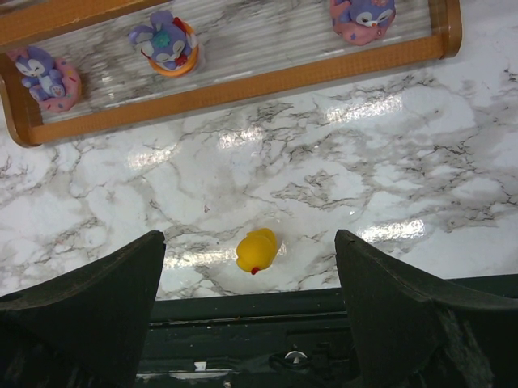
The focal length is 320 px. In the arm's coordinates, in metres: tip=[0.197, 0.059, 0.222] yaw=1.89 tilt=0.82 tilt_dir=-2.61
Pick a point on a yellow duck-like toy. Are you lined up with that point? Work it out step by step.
Yellow duck-like toy: pixel (257, 248)
Where the gripper would land if lowered vertically: (297, 198)
Error right in the picture: about -0.034 m
Error up in the picture: about -0.047 m
Picture right, in the arm's axes = (cos(yaw), sin(yaw)) = (cos(1.89), sin(1.89)) = (-0.314, 0.949)
Picture up, in the arm's axes = (-sin(yaw), cos(yaw)) = (-0.949, -0.314)
Move = error right * picture right + error up * picture up = -0.034 * (-0.314, 0.949) + (-0.047) * (-0.949, -0.314) = (0.055, -0.018) m
New position = tip + move = (0.197, 0.059) + (0.055, -0.018) = (0.252, 0.041) m
Length of the move = sqrt(0.055^2 + (-0.018)^2) = 0.058 m
Lined up (within 0.02 m)? 0.058 >= 0.02, so no
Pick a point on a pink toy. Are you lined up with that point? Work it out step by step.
Pink toy: pixel (362, 22)
Where the gripper would land if lowered vertically: (297, 198)
Error right in the picture: about 0.062 m
Error up in the picture: about 0.155 m
Picture right, in the arm's axes = (cos(yaw), sin(yaw)) = (cos(1.89), sin(1.89)) = (-0.314, 0.949)
Picture up, in the arm's axes = (-sin(yaw), cos(yaw)) = (-0.949, -0.314)
Move = error right * picture right + error up * picture up = 0.062 * (-0.314, 0.949) + 0.155 * (-0.949, -0.314) = (-0.167, 0.010) m
New position = tip + move = (0.197, 0.059) + (-0.167, 0.010) = (0.030, 0.069) m
Length of the move = sqrt((-0.167)^2 + 0.010^2) = 0.167 m
Lined up (within 0.02 m)? 0.167 >= 0.02, so no
